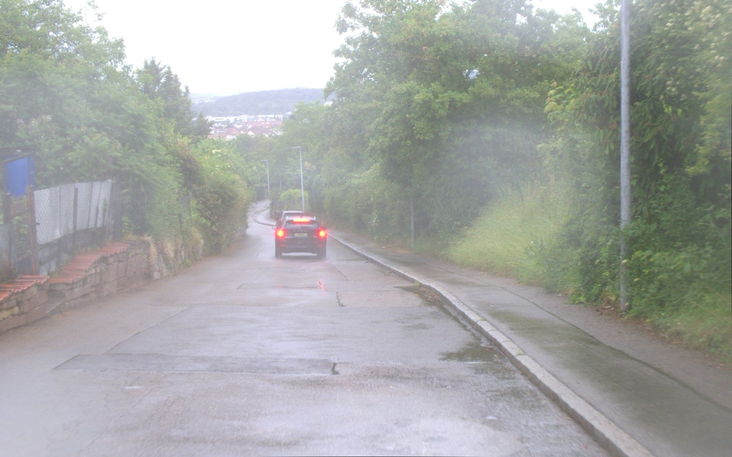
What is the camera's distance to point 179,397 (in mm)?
10662

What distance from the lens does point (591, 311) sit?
55.6 feet

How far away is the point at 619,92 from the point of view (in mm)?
16086

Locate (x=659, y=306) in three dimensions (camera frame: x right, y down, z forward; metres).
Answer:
(3.35, 0.93, 14.82)

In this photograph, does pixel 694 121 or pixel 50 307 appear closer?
pixel 694 121

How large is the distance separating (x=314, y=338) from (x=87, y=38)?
24371 mm

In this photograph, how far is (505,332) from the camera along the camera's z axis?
49.4 feet

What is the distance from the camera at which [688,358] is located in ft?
38.8

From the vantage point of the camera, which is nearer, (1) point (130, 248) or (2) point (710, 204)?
(2) point (710, 204)

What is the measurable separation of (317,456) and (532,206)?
2094 cm

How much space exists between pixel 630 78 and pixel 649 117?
53cm

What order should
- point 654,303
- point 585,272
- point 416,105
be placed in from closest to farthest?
1. point 654,303
2. point 585,272
3. point 416,105

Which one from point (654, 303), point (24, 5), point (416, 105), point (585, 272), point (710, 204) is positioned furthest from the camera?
point (24, 5)

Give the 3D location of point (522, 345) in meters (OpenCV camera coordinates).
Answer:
(1.65, 1.26, 13.65)

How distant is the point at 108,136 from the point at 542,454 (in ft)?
62.8

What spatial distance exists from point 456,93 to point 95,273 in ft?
52.5

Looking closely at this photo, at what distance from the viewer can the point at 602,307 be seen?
669 inches

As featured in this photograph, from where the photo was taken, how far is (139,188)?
2595 centimetres

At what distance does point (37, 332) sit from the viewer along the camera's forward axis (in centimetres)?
1572

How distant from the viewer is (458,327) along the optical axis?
1692 cm

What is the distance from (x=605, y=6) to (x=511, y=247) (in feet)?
60.4

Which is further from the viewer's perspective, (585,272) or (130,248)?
(130,248)

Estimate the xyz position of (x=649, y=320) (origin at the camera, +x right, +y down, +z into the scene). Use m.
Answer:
(3.28, 1.11, 15.04)
